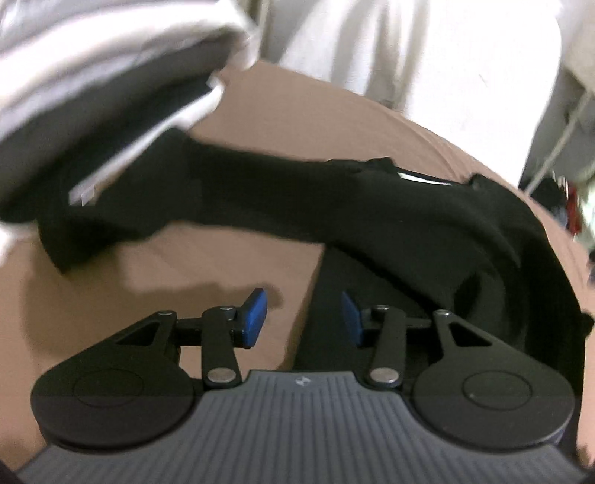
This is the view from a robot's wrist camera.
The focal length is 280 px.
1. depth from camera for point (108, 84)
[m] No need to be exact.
0.20 m
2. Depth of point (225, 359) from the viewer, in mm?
72 mm
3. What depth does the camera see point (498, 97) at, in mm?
549 mm
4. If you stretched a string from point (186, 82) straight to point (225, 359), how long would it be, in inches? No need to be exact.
14 in
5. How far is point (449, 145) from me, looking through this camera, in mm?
527 mm
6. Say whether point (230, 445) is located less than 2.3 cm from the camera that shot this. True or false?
false
